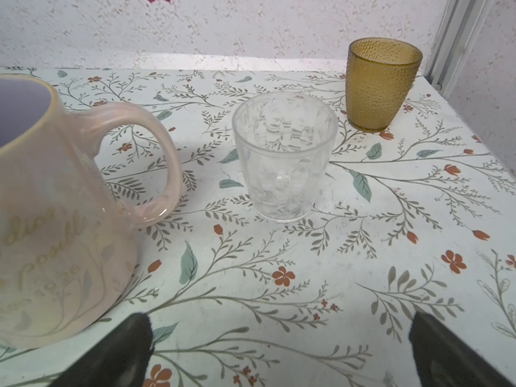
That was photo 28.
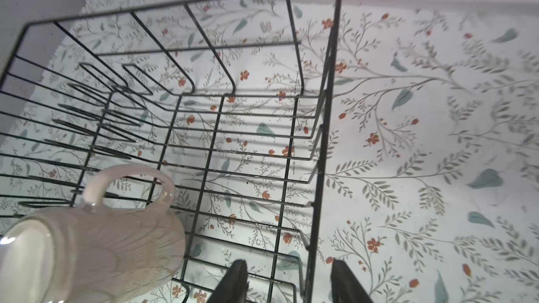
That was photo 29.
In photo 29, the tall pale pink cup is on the left.
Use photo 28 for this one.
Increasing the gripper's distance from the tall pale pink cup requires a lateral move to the right.
